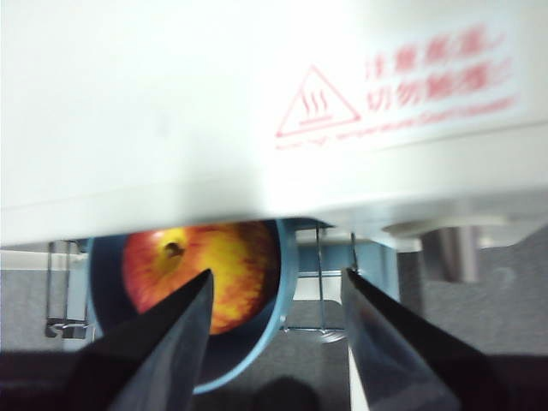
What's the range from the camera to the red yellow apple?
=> 17.0 cm
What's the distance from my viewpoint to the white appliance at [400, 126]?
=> 7.8 cm
